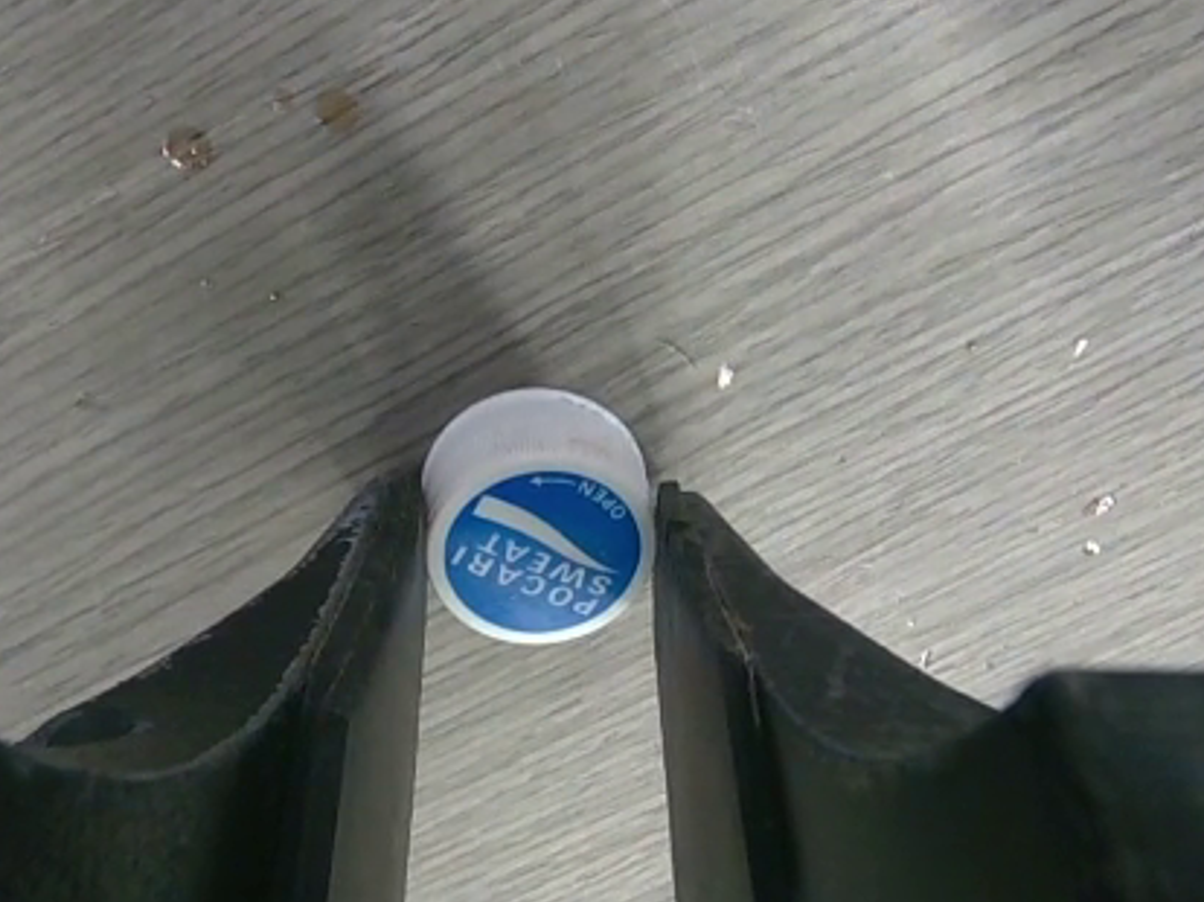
width of the small white bottle cap at x=539, y=496? A rough figure will do.
=> About 3 centimetres
What's the z-distance of the small white bottle cap at x=539, y=496 from the camera? A rough figure will do.
=> About 14 centimetres
